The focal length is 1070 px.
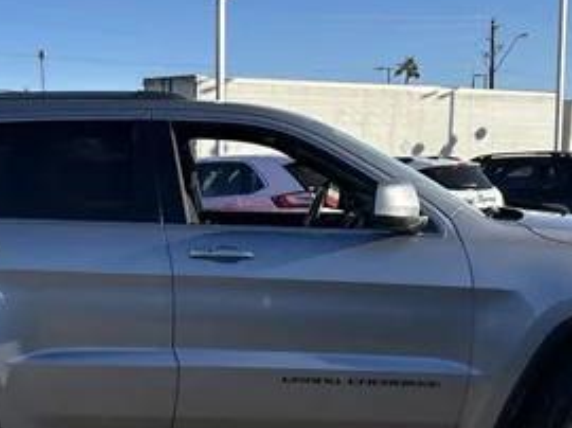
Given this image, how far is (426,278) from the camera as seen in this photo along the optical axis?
14.6 feet

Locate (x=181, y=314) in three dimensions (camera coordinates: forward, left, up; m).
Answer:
(4.39, 0.43, -0.41)

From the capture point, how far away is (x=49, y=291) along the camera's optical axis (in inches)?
172

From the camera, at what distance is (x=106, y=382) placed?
4.37 meters

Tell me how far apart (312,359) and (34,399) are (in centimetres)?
117

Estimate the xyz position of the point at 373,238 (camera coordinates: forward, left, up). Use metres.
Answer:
(4.52, -0.36, -0.10)

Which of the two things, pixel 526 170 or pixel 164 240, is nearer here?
pixel 164 240

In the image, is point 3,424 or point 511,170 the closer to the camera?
point 3,424

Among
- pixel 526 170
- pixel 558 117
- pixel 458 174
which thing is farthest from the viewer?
pixel 558 117

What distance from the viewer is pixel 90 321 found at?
4.37 m

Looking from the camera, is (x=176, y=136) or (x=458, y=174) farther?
(x=458, y=174)

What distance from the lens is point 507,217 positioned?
494 centimetres

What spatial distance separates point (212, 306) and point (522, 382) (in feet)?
4.32

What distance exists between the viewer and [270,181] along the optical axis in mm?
11356

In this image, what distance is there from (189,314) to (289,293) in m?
0.42

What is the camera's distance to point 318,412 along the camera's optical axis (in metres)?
4.44

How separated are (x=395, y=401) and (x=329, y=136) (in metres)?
1.17

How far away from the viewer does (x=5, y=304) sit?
435 centimetres

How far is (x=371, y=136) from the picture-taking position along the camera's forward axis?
132ft

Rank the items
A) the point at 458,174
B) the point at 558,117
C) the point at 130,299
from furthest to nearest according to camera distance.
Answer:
1. the point at 558,117
2. the point at 458,174
3. the point at 130,299

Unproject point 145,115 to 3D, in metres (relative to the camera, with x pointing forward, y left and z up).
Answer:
(4.69, 0.62, 0.43)

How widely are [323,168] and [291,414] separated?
110 cm

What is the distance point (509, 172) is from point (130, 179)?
13.3 meters
